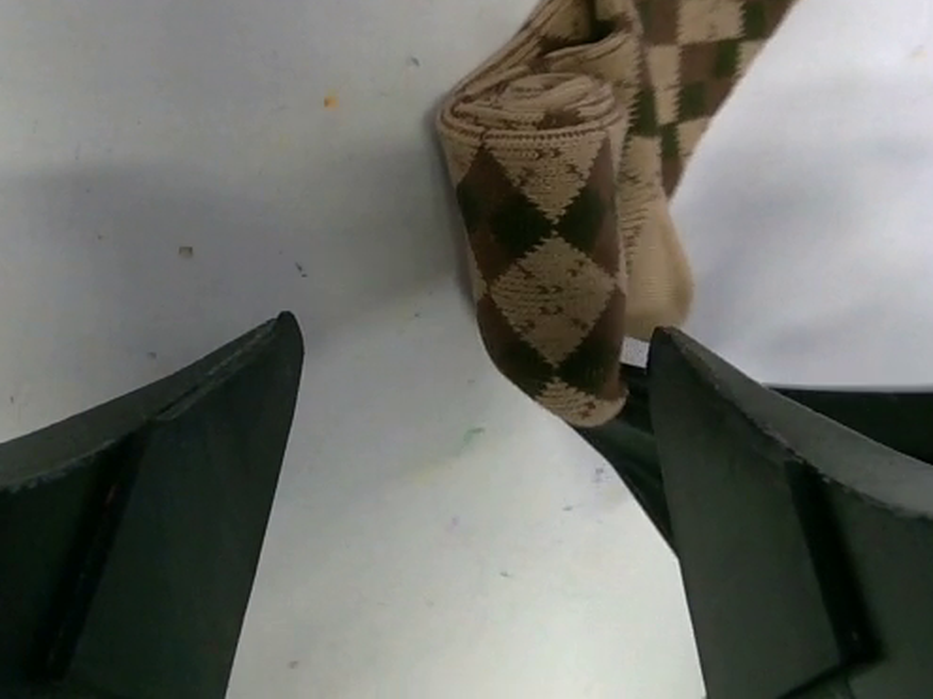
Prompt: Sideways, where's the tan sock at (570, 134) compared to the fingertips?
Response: right 2.0cm

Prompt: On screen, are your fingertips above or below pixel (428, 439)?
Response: above

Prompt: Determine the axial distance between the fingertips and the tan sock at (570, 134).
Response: approx. 3.6cm

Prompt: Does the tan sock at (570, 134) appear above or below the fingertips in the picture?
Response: above

